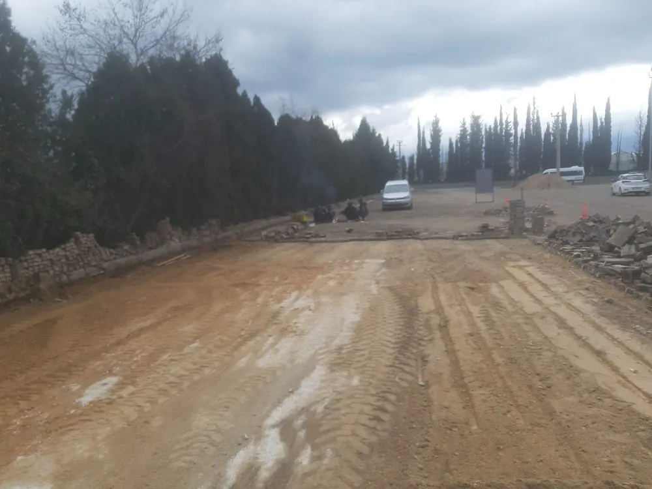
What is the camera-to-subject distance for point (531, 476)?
13.7ft

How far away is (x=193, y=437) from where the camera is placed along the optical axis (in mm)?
4969

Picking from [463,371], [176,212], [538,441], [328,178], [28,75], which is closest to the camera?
[538,441]

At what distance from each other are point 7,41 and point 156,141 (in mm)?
5924

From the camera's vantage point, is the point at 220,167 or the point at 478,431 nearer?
the point at 478,431

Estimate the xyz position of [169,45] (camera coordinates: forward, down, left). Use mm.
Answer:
(23641, -8049, 6331)

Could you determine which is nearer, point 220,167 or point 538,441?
point 538,441

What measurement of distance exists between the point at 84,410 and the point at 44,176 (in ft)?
25.0

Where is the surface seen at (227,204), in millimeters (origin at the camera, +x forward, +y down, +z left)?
(22719, -1562, 3823)

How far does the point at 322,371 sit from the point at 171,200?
13.7 m

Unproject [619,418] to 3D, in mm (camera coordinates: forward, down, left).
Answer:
(5051, 1505, -2538)

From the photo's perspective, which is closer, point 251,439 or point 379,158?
point 251,439

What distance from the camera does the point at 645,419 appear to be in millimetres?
4996

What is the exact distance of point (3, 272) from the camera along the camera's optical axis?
36.0ft

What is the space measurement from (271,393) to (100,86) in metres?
13.1

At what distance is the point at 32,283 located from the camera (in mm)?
11531

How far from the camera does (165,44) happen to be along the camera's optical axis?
23.7 metres

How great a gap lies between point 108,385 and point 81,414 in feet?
2.59

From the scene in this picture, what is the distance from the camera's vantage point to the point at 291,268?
1425cm

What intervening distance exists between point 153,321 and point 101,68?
1022cm

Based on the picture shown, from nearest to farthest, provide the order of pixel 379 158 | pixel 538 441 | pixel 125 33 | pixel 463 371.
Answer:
pixel 538 441
pixel 463 371
pixel 125 33
pixel 379 158

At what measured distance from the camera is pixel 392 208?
35.1 metres

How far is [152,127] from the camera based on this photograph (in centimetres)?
1714
